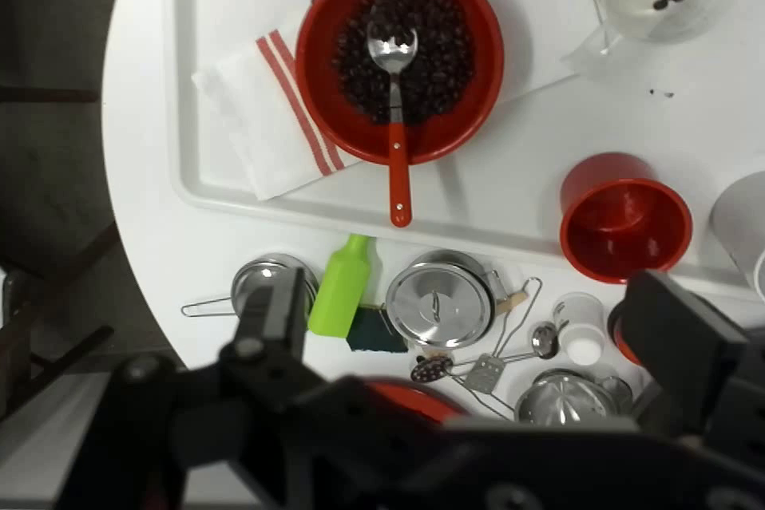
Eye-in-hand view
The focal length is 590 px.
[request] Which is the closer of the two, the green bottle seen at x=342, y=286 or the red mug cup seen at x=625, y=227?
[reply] The red mug cup
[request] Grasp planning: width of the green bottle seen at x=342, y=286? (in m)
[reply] 0.044 m
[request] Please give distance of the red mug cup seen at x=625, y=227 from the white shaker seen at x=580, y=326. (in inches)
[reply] 3.8 in
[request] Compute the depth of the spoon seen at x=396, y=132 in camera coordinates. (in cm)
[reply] 49.1 cm
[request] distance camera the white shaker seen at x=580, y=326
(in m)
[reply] 0.531 m
